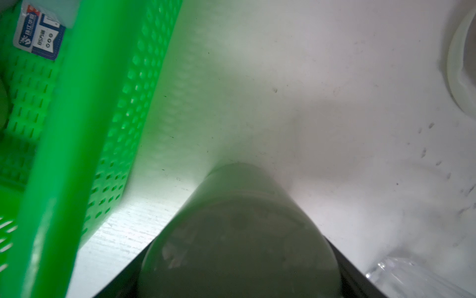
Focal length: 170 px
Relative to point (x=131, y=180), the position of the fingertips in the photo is lower.
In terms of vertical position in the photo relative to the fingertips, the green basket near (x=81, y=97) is further up.
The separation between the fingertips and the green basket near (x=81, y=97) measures 91 millimetres.
